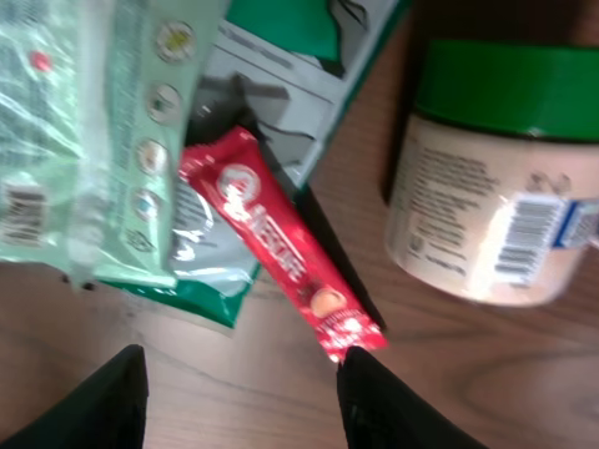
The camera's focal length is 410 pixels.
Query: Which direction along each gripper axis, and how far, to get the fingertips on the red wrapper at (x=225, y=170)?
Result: left by 0.5 centimetres / up by 2.3 centimetres / forward by 7.6 centimetres
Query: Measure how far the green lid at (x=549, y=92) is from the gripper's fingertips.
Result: about 11.6 centimetres
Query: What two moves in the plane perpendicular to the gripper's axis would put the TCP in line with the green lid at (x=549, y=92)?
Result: right by 8.9 centimetres / up by 5.6 centimetres
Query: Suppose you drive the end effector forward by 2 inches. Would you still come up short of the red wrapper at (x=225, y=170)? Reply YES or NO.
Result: YES
